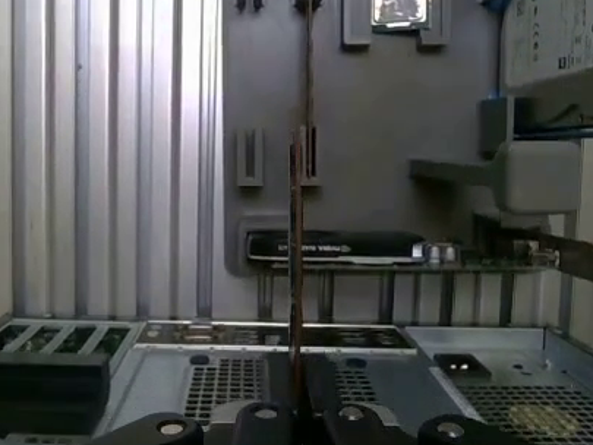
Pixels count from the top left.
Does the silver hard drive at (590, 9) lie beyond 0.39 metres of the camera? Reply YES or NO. NO
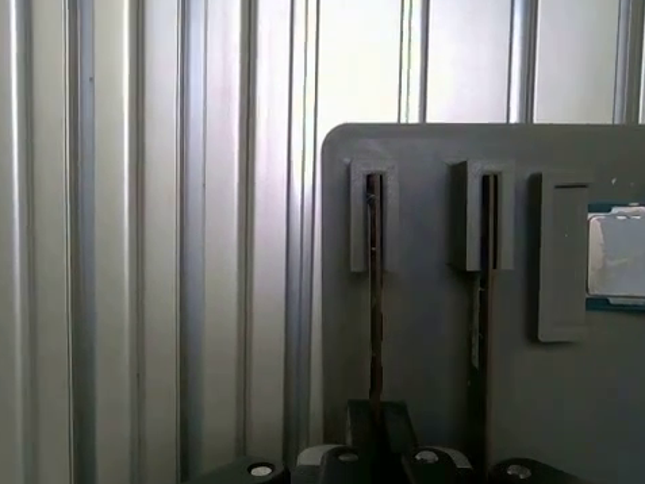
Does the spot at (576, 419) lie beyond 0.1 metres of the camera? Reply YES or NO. YES
